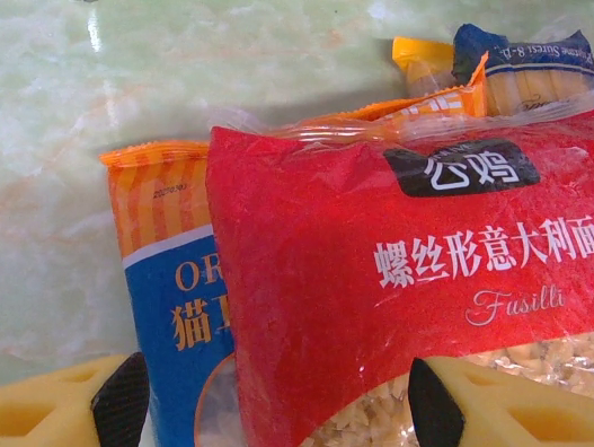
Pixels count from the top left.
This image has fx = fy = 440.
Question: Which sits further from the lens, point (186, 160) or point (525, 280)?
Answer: Point (186, 160).

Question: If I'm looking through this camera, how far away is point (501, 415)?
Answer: 6.6 cm.

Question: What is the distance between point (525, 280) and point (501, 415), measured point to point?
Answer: 7.6 cm.

